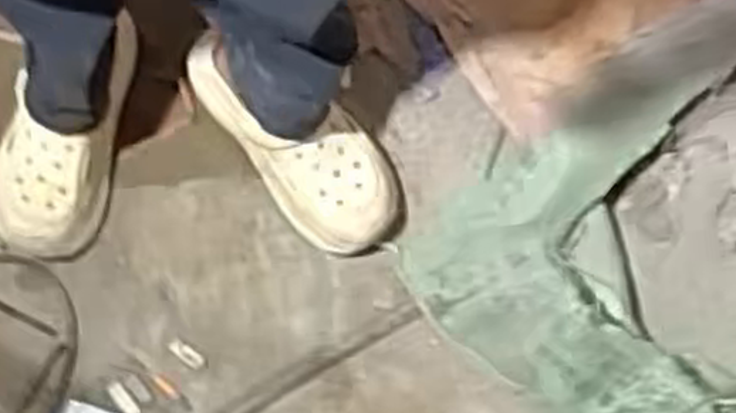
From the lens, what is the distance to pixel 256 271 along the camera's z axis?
1120 mm

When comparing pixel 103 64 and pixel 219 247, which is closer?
pixel 103 64

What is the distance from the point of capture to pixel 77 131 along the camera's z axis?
1067 mm

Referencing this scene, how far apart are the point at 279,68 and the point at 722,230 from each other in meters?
0.47

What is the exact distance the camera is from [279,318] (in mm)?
1106

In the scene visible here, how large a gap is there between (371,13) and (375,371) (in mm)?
404

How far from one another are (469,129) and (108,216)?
15.38 inches

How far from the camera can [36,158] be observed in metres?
1.07

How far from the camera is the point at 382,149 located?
116.2 cm

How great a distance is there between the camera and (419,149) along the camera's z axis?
1183mm

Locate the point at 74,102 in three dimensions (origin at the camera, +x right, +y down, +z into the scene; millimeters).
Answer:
(-280, -99, 1032)

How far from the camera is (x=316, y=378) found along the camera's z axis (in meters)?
1.08

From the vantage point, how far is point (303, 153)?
3.597ft

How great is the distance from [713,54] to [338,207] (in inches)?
15.62

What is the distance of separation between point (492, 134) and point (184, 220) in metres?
0.34

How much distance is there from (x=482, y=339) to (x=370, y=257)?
0.14m

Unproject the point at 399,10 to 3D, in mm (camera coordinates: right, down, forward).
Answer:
(33, -216, 1247)

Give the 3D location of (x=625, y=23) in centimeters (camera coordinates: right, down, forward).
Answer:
(27.4, -19.5, 123.7)

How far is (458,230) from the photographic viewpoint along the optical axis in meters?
1.14

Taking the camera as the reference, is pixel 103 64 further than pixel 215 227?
No
